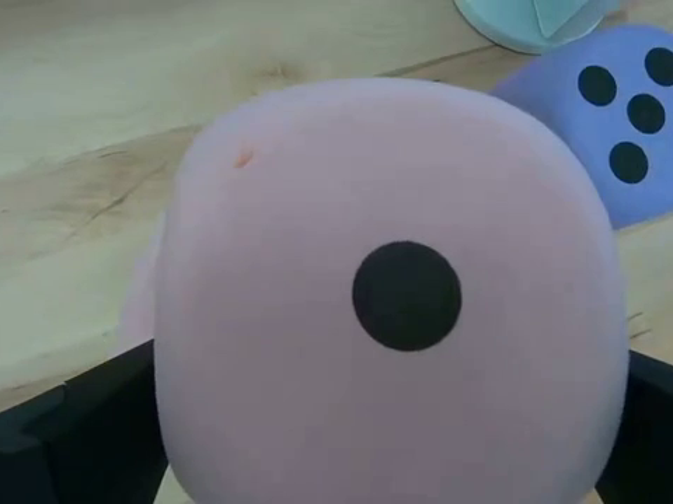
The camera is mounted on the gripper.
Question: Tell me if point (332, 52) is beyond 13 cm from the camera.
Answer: Yep

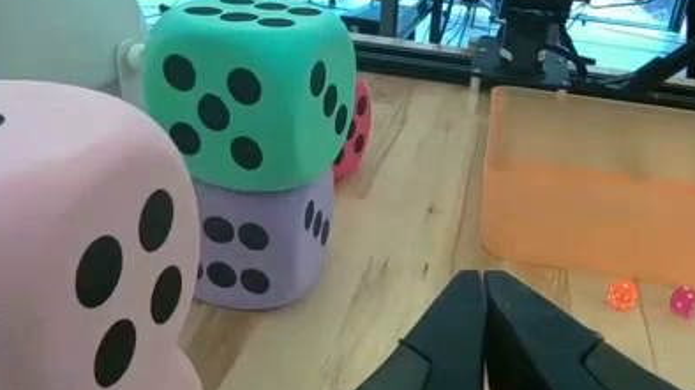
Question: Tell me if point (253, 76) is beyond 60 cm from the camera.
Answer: Nope

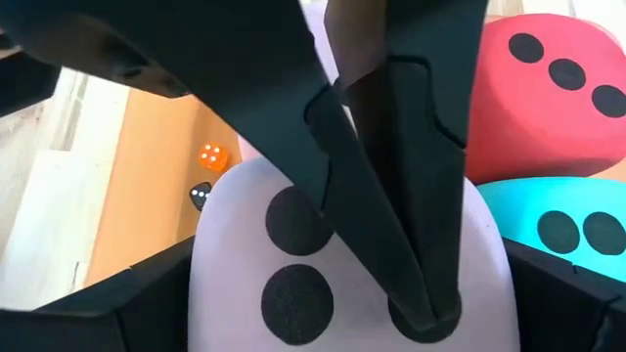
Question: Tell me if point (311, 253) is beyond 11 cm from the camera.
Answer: Nope

